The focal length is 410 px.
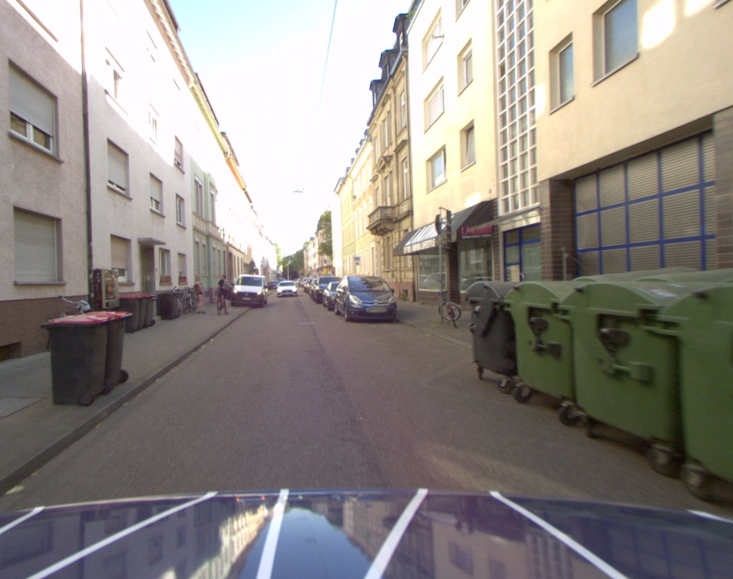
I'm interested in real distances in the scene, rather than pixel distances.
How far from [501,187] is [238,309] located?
1390cm

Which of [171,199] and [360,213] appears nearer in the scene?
[171,199]

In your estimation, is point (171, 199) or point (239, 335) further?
point (171, 199)

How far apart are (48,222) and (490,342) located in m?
8.70

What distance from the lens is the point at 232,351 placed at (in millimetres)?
9501

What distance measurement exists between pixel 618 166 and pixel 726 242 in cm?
434

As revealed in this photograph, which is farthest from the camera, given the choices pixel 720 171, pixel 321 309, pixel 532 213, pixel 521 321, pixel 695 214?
pixel 321 309

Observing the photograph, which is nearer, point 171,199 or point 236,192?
point 171,199

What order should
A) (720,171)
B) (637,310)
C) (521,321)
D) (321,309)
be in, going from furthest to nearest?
(321,309) > (720,171) > (521,321) > (637,310)

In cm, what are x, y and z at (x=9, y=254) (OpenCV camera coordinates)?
(-649, -64, 628)

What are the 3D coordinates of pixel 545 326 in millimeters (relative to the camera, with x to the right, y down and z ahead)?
(1754, 374, 4682)

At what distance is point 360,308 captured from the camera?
544 inches

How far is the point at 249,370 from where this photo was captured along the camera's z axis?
7339 millimetres

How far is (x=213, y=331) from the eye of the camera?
1235cm

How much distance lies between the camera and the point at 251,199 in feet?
166

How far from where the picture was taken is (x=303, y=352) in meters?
9.07

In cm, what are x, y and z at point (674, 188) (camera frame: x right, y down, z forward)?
(534, -182, 862)

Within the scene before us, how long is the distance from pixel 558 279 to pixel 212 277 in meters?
19.4

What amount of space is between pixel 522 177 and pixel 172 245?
1330 cm

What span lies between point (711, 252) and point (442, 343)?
4.94m

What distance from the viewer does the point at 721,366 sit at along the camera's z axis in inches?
112

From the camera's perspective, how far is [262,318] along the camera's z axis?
678 inches

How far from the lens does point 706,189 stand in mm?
8063
